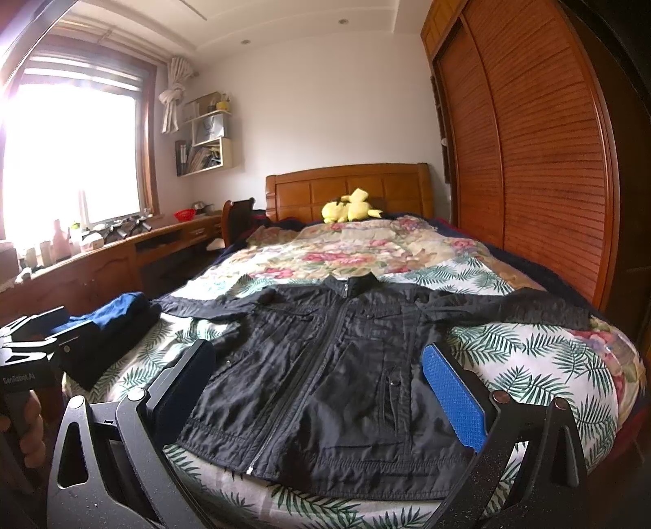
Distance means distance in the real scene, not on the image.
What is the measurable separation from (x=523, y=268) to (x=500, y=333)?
1.283 feet

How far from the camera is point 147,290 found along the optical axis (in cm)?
131.1

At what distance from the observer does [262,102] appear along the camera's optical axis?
1.993 meters

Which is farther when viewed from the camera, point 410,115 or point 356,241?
point 410,115

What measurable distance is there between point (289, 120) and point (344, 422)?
2.385m

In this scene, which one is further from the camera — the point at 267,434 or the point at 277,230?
the point at 277,230

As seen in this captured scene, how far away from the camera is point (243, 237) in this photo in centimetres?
174.8

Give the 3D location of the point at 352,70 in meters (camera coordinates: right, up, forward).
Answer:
(0.323, 1.865, 1.782)

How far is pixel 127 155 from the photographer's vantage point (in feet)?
4.957

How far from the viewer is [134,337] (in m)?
0.525

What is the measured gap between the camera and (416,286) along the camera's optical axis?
2.274ft

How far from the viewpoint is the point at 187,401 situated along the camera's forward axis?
3.03 inches

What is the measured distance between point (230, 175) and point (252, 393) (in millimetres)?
2371

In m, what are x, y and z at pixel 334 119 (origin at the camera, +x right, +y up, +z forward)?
(0.146, 1.358, 1.979)

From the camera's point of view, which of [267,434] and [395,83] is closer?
[267,434]

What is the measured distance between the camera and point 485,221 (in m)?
1.198

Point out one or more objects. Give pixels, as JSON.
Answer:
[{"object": "sleeve cuff", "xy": [569, 313]}]

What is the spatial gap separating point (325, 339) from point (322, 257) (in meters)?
0.765
